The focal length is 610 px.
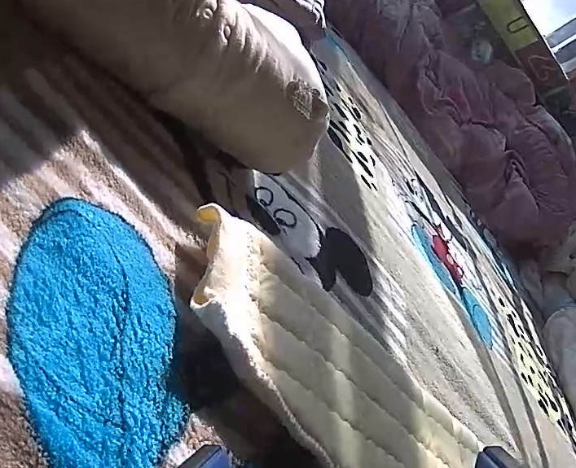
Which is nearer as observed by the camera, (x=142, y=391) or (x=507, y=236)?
(x=142, y=391)

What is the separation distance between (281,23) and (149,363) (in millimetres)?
303

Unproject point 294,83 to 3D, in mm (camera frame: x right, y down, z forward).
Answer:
(3, -88, 348)

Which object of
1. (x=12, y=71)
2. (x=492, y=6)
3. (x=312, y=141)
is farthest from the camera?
(x=492, y=6)

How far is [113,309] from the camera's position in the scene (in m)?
0.213

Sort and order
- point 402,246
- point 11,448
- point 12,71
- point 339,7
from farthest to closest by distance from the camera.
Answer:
point 339,7, point 402,246, point 12,71, point 11,448

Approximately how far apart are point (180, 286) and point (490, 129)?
4.471ft

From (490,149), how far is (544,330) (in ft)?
1.541

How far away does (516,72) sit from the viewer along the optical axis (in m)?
1.545

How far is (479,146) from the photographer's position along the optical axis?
1.404 m

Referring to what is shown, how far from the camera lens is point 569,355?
1.062 metres

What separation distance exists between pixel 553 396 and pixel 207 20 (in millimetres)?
830

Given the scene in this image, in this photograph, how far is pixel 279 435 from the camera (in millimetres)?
247

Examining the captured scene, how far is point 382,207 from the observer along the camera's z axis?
0.635 m

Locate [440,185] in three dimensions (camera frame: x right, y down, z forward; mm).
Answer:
(285, -96, 1122)

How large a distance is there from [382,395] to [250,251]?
112mm

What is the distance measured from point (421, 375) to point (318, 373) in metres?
0.180

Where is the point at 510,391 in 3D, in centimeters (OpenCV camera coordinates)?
(25.6, 18.0, 65.1)

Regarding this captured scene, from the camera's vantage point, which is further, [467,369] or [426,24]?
[426,24]

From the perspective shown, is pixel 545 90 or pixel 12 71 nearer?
pixel 12 71

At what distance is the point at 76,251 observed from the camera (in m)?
0.213

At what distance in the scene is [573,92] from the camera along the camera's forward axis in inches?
63.54

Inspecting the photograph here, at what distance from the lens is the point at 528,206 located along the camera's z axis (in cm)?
137.2
